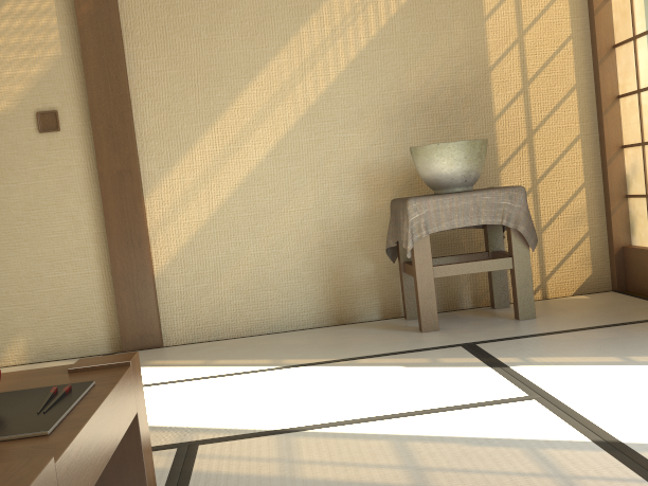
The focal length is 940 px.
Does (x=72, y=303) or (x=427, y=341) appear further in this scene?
(x=72, y=303)

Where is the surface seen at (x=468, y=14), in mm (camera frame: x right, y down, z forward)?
(722, -1138, 4706)

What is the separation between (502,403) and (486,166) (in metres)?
2.28

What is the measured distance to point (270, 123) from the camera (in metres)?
4.66

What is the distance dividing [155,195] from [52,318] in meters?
0.78

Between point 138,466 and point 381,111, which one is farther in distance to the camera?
point 381,111

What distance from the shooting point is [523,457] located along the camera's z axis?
213 cm

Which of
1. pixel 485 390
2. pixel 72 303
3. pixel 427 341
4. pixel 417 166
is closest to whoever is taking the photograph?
pixel 485 390

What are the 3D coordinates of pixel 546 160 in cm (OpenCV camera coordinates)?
(114, -42, 476)

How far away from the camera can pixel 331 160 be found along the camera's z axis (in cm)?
469

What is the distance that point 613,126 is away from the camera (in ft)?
15.4

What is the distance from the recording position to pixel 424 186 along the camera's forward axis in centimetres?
473

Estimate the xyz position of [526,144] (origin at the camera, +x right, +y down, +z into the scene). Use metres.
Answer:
(1.03, -0.50, 4.76)

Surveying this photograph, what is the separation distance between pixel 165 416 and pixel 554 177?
259 cm

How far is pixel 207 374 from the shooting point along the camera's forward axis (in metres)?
3.70

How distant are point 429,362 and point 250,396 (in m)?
0.68

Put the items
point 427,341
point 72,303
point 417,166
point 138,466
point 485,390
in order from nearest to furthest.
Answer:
point 138,466 < point 485,390 < point 427,341 < point 417,166 < point 72,303

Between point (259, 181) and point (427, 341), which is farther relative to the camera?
point (259, 181)

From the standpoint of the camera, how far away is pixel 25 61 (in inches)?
180

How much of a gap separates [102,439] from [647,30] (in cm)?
353

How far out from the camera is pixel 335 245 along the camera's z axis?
4.71 meters

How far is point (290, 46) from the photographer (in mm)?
4653

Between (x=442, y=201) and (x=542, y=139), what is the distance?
3.22ft
